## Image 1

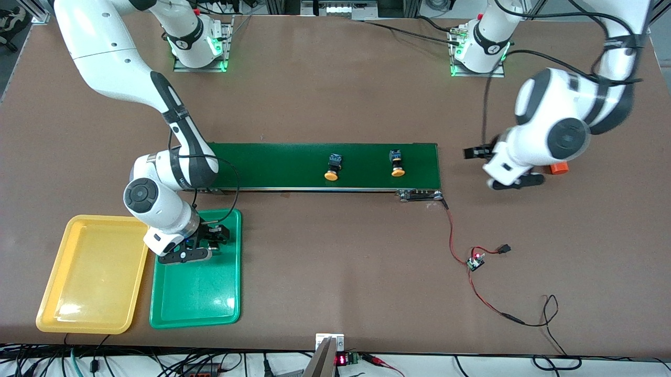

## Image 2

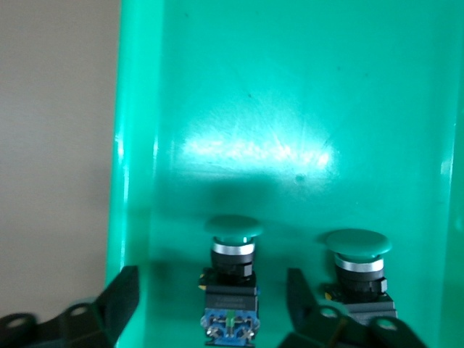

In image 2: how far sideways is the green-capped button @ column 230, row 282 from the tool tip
right: 0.4 inches
